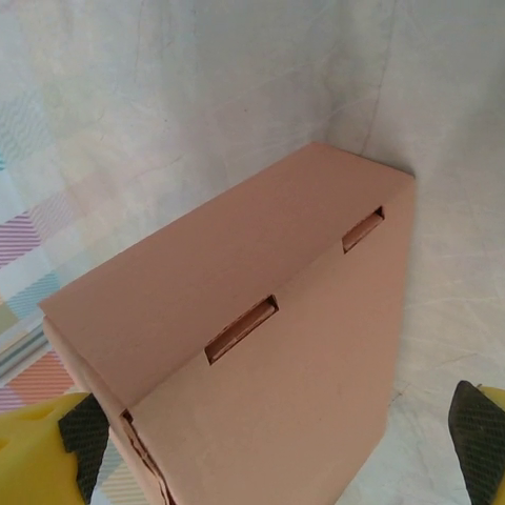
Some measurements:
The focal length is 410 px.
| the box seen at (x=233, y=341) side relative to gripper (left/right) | left |
